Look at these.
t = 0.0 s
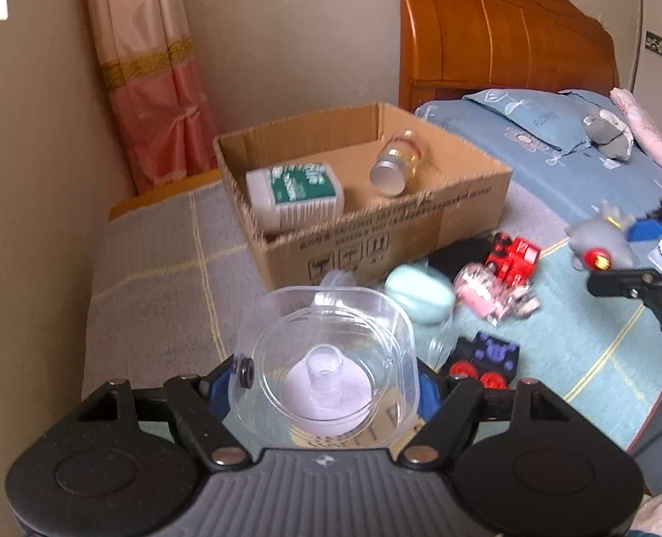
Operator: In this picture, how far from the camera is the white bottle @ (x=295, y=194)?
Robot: Maybe 279 mm.
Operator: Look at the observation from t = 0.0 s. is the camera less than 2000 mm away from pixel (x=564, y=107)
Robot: Yes.
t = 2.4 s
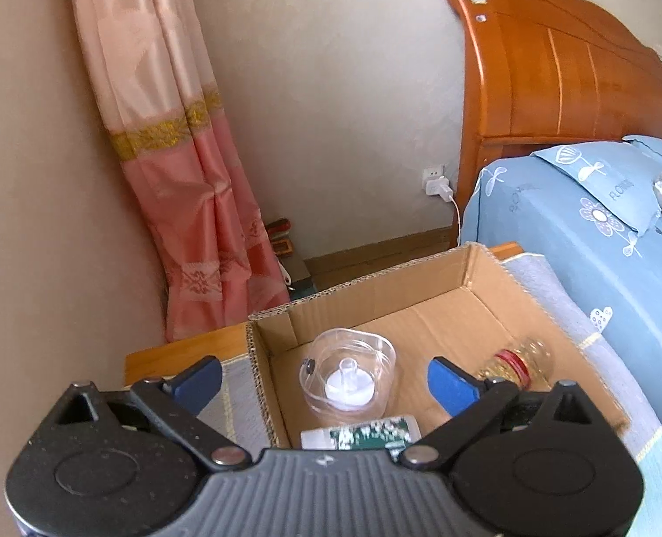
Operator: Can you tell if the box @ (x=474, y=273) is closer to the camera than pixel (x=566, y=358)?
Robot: No.
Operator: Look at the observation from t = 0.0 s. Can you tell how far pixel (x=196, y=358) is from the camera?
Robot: Close to 234 mm.
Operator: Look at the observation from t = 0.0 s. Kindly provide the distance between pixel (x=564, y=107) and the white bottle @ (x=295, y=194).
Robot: They're about 1206 mm apart.
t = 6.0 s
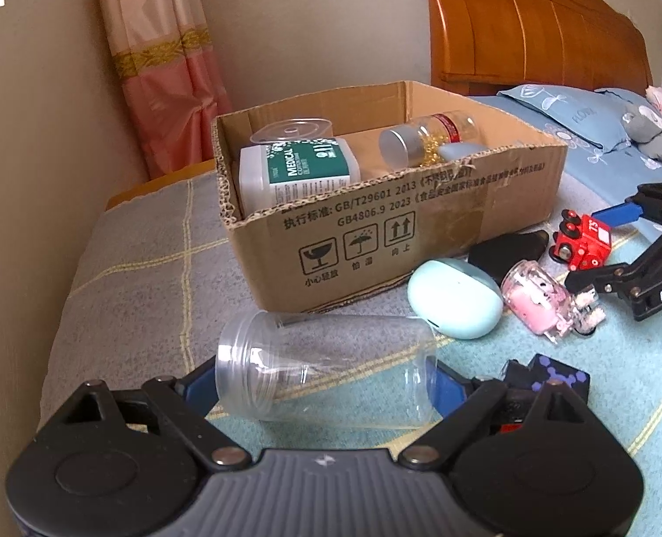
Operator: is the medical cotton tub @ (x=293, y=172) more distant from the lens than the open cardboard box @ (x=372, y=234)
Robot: Yes.
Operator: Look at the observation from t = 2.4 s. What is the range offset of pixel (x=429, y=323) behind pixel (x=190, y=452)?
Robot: Pixel (x=429, y=323) is 273 mm farther back.
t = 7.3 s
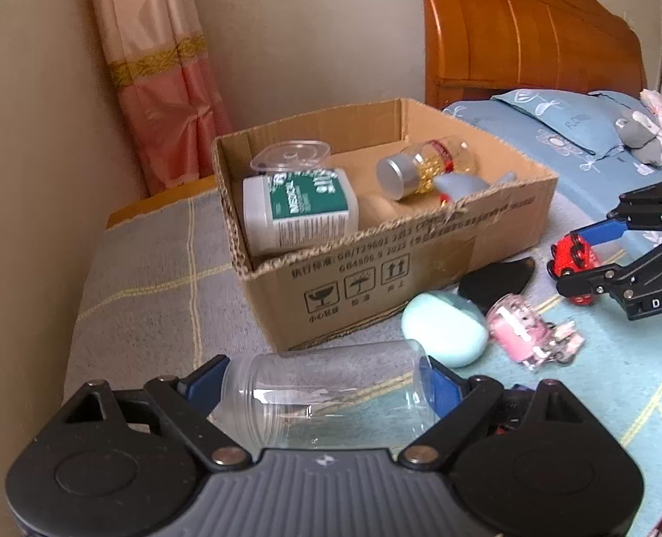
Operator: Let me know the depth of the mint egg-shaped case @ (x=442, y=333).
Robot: 190 mm.
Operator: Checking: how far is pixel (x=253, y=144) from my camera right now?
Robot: The camera is 350 mm from pixel (x=253, y=144).
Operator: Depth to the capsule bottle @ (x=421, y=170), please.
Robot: The depth is 266 mm.
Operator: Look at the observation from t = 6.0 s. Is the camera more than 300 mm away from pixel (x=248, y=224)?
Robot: No.
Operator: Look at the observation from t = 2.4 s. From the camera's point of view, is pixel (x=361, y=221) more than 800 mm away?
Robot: Yes.
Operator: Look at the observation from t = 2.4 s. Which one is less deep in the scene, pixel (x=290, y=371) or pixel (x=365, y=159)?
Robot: Pixel (x=290, y=371).
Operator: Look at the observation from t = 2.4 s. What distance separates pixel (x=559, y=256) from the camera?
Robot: Pixel (x=559, y=256) sits about 640 mm away.
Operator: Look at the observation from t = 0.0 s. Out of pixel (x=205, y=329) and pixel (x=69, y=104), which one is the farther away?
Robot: It's pixel (x=69, y=104).
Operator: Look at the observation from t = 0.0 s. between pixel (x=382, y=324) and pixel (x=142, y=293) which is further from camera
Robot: Pixel (x=142, y=293) is farther.
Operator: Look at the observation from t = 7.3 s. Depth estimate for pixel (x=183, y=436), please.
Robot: Somewhere near 64 mm.
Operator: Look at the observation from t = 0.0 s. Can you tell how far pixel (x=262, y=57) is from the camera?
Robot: About 888 mm.
